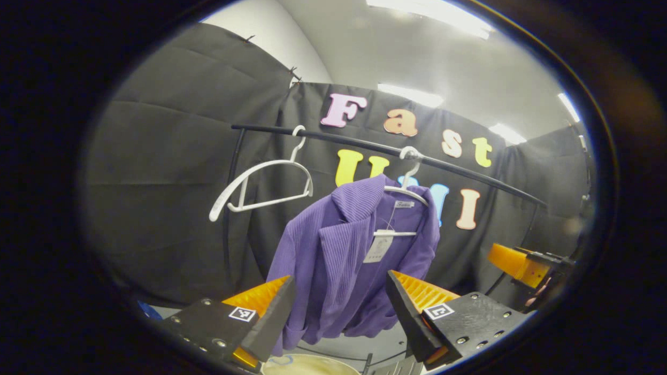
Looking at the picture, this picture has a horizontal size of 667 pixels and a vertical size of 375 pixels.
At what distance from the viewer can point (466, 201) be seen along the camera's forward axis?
90.3 cm

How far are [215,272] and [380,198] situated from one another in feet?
3.715

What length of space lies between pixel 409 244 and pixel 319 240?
243 millimetres

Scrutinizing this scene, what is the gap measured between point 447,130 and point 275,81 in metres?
1.358

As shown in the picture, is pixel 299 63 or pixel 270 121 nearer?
pixel 270 121

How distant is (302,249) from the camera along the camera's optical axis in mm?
223

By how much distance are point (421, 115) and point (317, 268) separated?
130.7cm

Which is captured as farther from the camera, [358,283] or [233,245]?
[233,245]

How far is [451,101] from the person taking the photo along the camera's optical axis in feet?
7.119

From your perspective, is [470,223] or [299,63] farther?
[299,63]

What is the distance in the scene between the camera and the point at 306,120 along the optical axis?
43.80 inches

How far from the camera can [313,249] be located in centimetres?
22.1

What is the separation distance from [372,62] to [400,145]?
211.5cm

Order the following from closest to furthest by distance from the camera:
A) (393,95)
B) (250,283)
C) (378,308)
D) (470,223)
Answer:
(378,308) < (470,223) < (250,283) < (393,95)

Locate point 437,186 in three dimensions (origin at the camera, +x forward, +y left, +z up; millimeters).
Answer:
(961, -672, 10)

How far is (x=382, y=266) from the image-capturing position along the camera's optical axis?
34.7 centimetres

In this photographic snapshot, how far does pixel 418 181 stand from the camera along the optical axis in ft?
3.259

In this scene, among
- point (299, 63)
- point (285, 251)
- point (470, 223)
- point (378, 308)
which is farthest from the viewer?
point (299, 63)

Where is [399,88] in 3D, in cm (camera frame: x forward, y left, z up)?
(248.5, -120.7, 208.9)

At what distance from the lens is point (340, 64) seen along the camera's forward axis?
2.166 meters

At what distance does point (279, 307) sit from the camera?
0.086m

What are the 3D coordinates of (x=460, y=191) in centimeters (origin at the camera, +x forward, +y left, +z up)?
(92.5, -86.0, -2.6)

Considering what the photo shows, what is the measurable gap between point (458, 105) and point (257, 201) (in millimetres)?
3549
